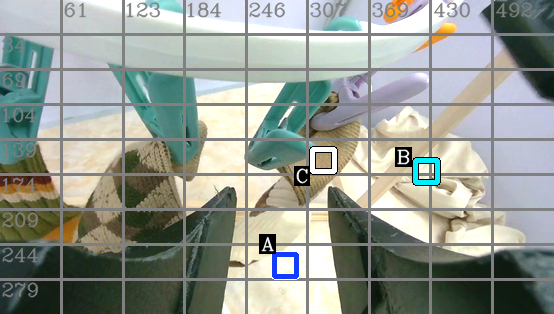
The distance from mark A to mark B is 369 mm.
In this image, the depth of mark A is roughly 452 mm.
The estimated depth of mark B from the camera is 603 mm.
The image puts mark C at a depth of 138 mm.
